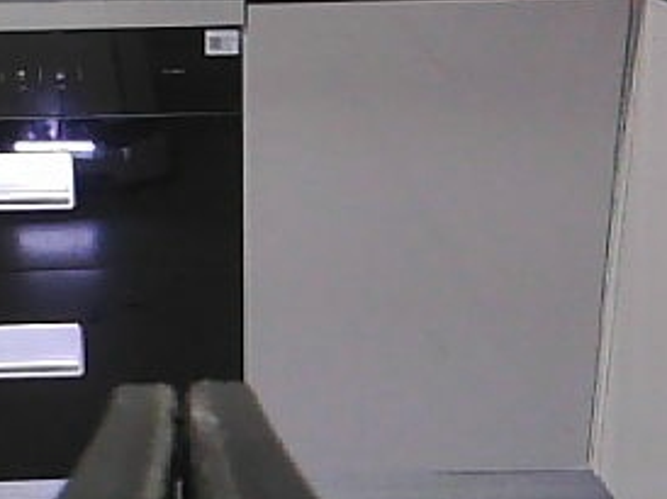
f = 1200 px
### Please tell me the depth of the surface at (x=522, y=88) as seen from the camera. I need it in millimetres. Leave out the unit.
1516

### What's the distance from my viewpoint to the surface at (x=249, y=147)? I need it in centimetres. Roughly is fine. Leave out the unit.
150

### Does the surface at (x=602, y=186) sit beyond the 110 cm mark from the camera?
Yes.

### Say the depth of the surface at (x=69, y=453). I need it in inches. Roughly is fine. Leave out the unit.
65

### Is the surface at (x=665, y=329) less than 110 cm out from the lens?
No.

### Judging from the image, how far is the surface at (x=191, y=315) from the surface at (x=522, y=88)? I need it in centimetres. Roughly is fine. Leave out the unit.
51

